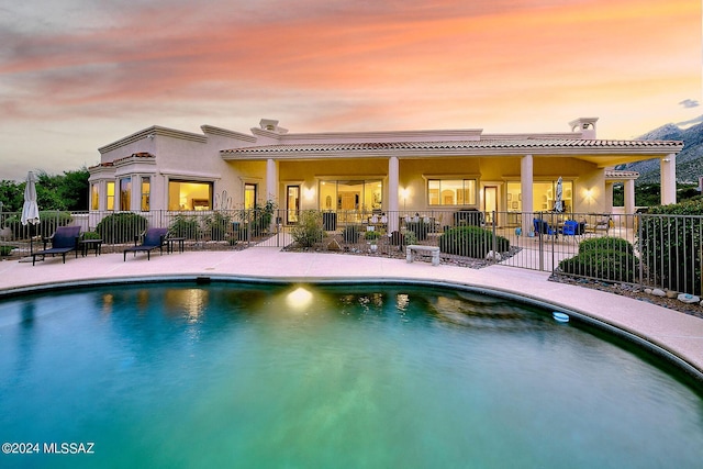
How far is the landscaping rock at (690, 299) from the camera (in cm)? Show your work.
Opposite edges: (677, 296), (700, 301)
Actual size ≈ 37.8 cm
Apparent size = √((700 − 677)² + (301 − 296)²) = 24 px
Focal length ≈ 330 px
Depth = focal length × actual size ÷ apparent size = 330 × 37.8 ÷ 24 = 519.7 cm
